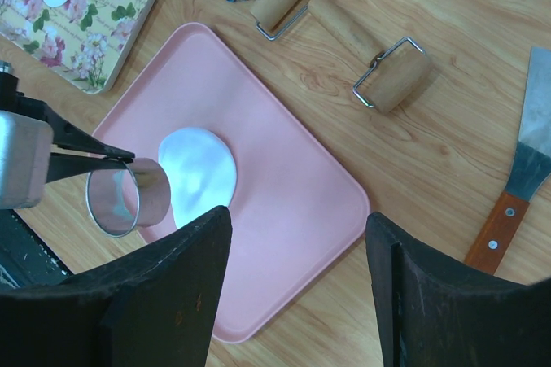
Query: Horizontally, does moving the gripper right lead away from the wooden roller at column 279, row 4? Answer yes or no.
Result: Yes
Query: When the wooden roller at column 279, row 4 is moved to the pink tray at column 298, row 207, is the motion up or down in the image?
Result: down
